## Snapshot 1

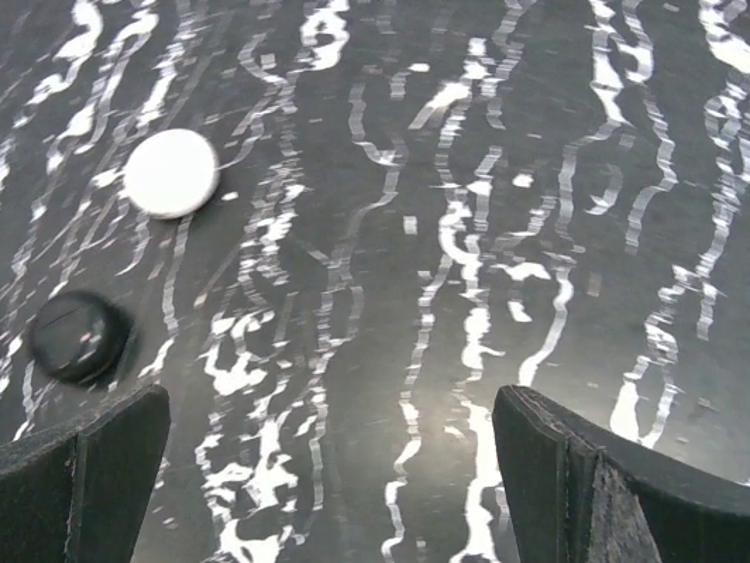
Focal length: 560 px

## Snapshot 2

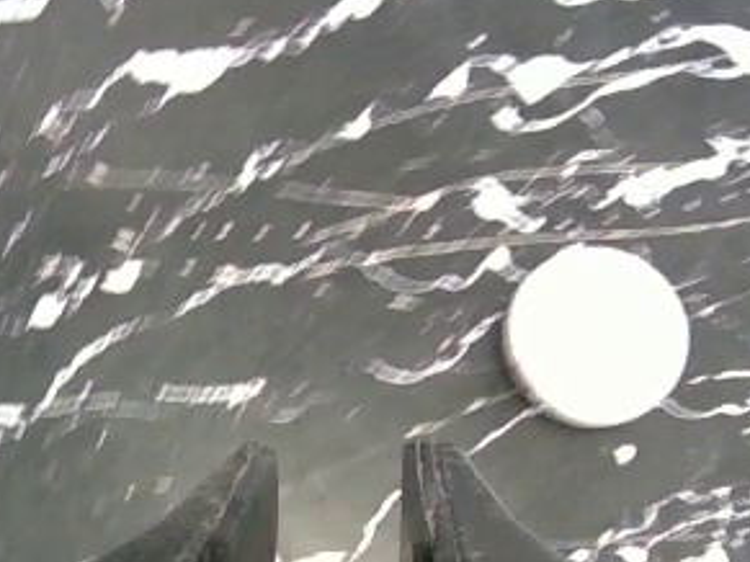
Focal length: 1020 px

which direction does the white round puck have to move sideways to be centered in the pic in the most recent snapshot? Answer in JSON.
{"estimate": "left"}

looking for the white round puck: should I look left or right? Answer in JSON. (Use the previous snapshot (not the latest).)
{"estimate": "left"}

